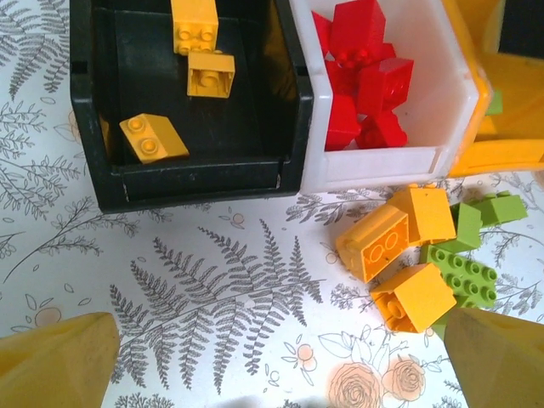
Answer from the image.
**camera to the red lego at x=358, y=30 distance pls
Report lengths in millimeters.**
approximately 245 millimeters

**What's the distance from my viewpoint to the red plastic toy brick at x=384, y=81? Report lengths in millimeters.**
approximately 229 millimeters

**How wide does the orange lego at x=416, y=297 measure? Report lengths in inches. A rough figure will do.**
approximately 2 inches

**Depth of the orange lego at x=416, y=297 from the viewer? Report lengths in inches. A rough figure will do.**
approximately 8 inches

